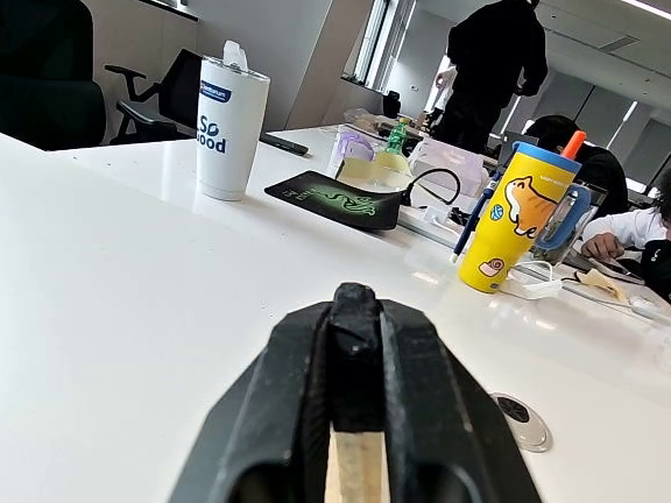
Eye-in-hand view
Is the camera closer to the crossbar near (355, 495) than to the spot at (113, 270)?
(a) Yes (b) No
a
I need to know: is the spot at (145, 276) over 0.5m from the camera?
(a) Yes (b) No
b
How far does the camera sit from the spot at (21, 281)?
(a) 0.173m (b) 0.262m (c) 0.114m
b
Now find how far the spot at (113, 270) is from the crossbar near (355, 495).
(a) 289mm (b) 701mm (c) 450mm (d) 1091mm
a
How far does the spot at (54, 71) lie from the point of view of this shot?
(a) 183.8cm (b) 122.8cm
b
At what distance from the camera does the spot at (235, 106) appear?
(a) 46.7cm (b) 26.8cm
a
